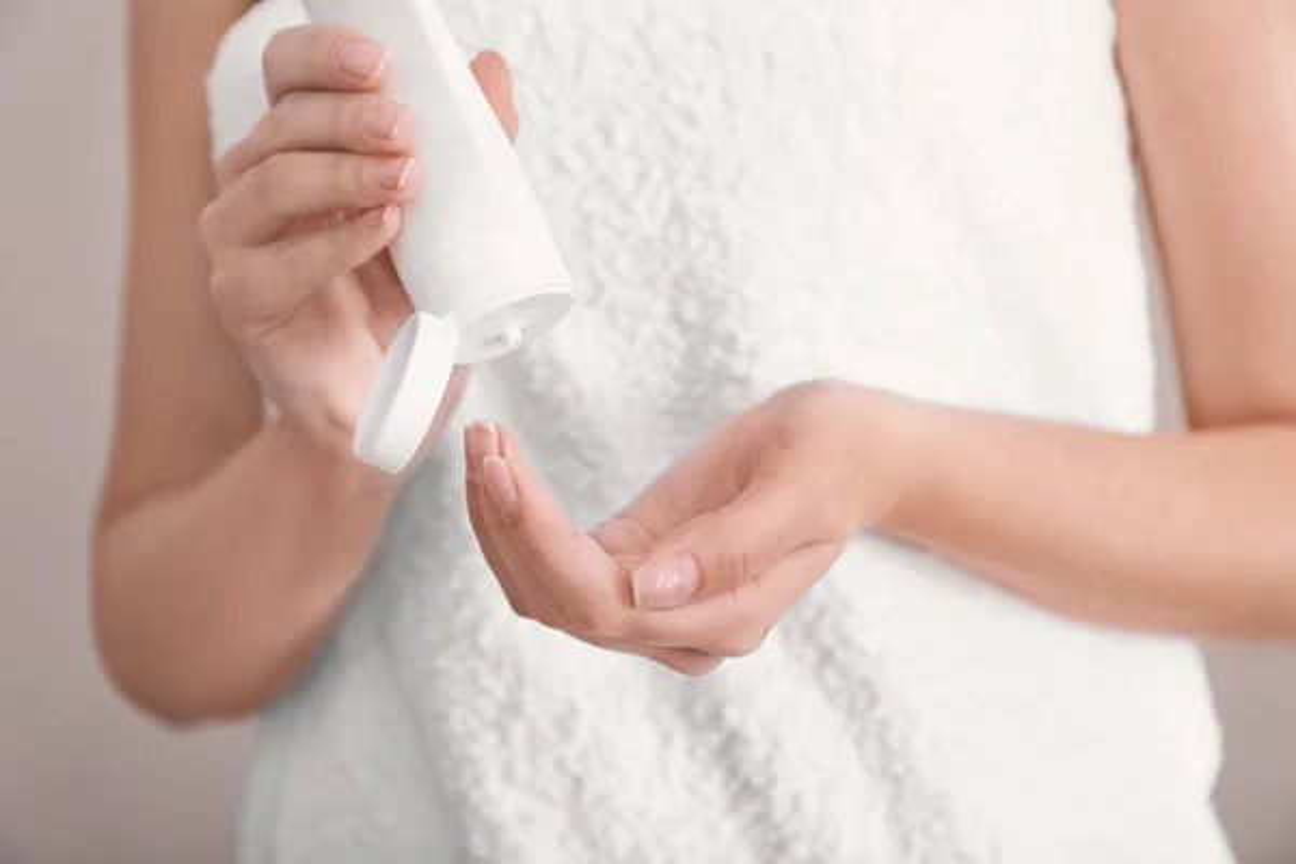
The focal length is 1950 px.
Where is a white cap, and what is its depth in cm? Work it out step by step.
Position in the image: (407, 392)
Edges: (376, 467), (439, 318)
Apparent size = √((439 − 376)² + (467 − 318)²) = 162 px
Real size ≈ 3.8 cm
Distance from the camera = focal length × real size / apparent size = 1950 × 3.8 / 162 = 45.7 cm
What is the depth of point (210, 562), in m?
0.626
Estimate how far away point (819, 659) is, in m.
0.593
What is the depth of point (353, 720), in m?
0.615
